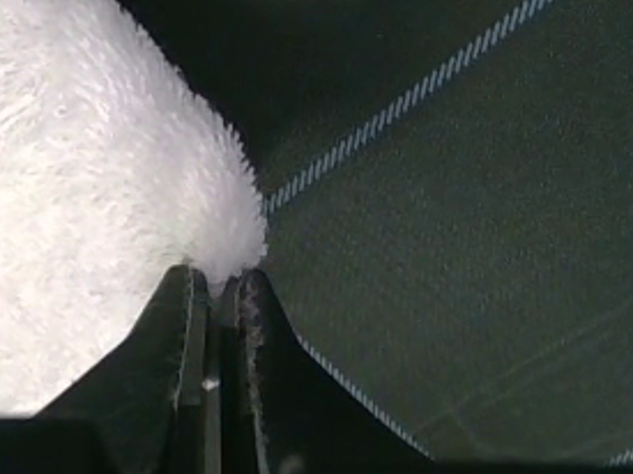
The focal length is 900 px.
1. How far back from the lens is the spot at (302, 394) (m)?
Looks like 0.092m.
2. What distance is the spot at (479, 419) from the camera at (m)?
0.216m or so.
3. Between the spot at (302, 394) and the spot at (369, 93), how far is it (m)?
Close to 0.093m.
4. Camera-to-spot at (466, 268) range (m)?
0.194m from the camera.
5. What's the depth to the spot at (369, 93) (m)?
I'd estimate 0.173m.
